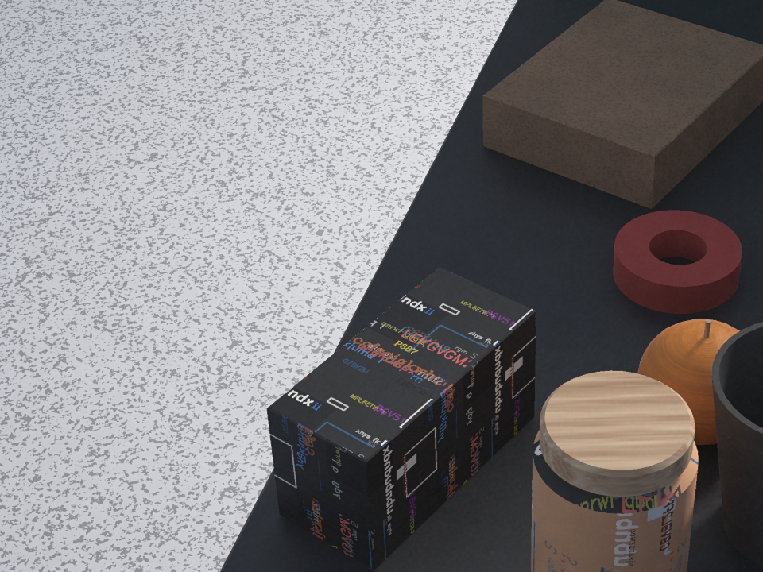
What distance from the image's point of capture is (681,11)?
1.152 metres

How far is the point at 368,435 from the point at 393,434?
0.011m

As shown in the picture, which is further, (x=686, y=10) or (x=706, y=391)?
(x=686, y=10)

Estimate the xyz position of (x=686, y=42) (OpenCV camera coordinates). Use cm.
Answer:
(19.4, -15.5, 104.4)

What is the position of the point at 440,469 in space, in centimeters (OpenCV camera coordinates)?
(2.8, 8.7, 77.6)

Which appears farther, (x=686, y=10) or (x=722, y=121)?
(x=686, y=10)

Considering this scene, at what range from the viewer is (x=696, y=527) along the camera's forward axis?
0.773 metres

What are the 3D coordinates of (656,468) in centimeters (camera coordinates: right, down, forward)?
(10.9, 7.2, 65.2)

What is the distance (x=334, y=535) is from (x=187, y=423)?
1077 millimetres

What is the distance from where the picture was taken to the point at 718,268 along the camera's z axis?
89.4cm

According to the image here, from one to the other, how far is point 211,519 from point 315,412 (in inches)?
39.25

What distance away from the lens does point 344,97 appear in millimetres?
2343

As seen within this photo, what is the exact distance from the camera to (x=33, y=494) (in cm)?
175.1

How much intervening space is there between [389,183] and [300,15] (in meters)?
0.479

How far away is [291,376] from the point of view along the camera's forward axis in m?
1.881

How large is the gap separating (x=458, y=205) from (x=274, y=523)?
27.3 centimetres

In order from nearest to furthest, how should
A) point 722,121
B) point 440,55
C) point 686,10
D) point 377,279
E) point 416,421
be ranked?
point 416,421, point 377,279, point 722,121, point 686,10, point 440,55

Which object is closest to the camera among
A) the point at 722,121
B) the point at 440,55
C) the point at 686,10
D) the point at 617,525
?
the point at 617,525

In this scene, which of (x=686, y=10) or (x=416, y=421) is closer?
(x=416, y=421)

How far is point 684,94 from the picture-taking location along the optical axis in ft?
3.268

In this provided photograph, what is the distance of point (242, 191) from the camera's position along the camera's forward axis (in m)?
2.171

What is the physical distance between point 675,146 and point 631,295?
0.370 ft

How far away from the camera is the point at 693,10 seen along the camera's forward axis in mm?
1152
